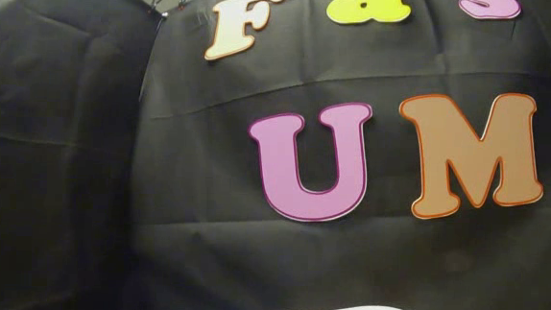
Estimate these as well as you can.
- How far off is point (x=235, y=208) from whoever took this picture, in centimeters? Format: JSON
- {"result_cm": 76.0}
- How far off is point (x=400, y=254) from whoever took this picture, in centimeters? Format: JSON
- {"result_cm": 58.6}
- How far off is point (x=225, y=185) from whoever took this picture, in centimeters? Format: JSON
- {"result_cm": 78.2}
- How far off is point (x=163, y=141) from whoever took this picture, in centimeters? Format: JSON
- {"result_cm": 88.3}
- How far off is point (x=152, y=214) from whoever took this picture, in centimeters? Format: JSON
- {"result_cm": 86.1}
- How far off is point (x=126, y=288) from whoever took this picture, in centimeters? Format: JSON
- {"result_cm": 73.6}
